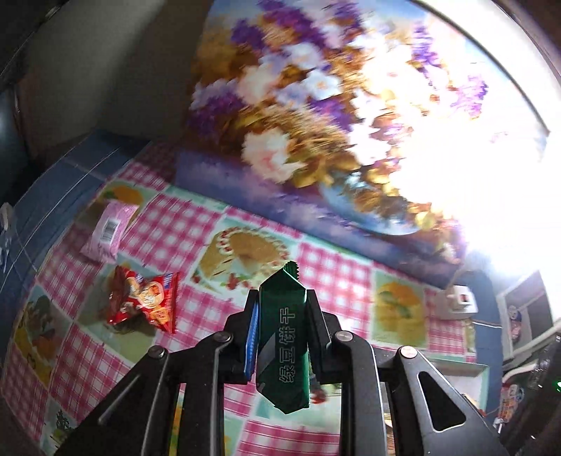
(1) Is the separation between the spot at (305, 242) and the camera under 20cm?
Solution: No
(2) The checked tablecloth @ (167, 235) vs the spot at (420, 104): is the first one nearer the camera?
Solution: No
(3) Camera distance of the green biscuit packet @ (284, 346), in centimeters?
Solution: Approximately 9.0cm.
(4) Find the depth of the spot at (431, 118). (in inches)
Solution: The camera is 7.5in from the spot at (431, 118).
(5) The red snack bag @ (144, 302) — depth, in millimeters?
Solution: The camera is 178mm from the red snack bag @ (144, 302).
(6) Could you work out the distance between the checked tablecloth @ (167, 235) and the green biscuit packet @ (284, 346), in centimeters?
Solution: They're about 25.3cm apart.
